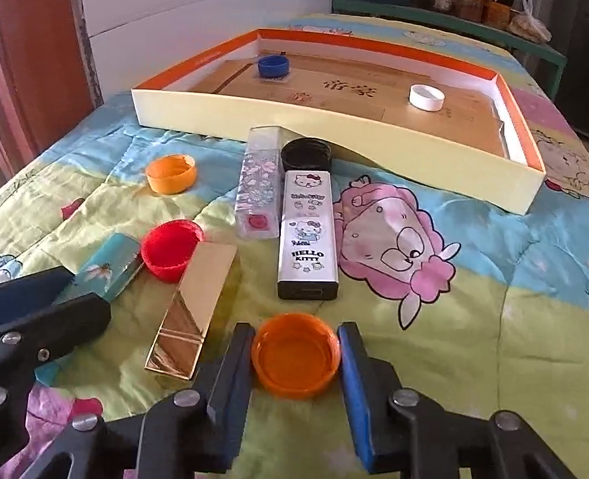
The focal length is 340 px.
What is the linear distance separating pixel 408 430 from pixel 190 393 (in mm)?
55

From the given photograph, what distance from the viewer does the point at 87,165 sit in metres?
0.22

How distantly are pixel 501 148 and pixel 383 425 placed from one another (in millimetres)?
253

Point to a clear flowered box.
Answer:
[257, 189]

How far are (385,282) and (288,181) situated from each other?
7.5 cm

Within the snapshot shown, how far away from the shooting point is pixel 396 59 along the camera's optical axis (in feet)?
1.14

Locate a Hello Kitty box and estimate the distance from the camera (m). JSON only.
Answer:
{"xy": [308, 235], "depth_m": 0.156}

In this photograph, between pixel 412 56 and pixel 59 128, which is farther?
pixel 412 56

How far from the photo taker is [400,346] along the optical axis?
12.7 centimetres

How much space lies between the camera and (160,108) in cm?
23.6

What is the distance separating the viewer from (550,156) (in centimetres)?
24.5

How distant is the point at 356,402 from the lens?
0.269 ft

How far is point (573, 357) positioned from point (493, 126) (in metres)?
0.22

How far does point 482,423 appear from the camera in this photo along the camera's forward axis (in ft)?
0.23

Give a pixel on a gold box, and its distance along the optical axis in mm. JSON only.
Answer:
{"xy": [192, 309], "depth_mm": 121}

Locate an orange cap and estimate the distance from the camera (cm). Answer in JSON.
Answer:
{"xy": [296, 353], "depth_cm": 11.9}

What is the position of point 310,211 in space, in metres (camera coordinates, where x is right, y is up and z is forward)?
(0.008, 0.014, 0.166)

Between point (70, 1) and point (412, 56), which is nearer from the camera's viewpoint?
point (70, 1)

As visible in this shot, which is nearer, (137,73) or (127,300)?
(127,300)

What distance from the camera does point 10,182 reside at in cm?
21.0

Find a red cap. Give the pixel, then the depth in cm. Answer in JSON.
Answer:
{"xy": [170, 251], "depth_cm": 15.8}

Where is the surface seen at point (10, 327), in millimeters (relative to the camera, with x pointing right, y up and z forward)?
(-99, -30, 85)

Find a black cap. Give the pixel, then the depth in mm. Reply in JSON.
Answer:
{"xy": [306, 154], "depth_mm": 200}
